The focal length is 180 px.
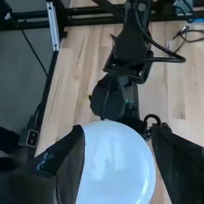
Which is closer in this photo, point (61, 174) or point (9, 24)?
point (61, 174)

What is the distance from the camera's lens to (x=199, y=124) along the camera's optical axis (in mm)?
462

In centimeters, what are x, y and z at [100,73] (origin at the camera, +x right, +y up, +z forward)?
(-0.6, 8.7, 57.1)

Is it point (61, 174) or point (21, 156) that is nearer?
point (61, 174)

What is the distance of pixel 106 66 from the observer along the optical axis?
0.34 meters

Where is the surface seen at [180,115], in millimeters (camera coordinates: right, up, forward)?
(206, -35, 480)

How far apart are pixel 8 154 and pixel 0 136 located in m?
0.27

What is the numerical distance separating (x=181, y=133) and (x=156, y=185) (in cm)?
14.1

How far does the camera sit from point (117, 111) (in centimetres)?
30.7

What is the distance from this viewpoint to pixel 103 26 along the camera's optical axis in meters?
0.64

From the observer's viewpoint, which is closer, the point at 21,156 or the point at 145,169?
the point at 145,169

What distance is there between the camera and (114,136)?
0.604 ft

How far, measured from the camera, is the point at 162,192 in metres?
0.42

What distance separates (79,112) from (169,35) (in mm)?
371

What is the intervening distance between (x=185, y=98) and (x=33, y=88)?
126.2cm

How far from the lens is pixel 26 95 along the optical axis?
146.7cm

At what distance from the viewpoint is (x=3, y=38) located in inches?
69.81

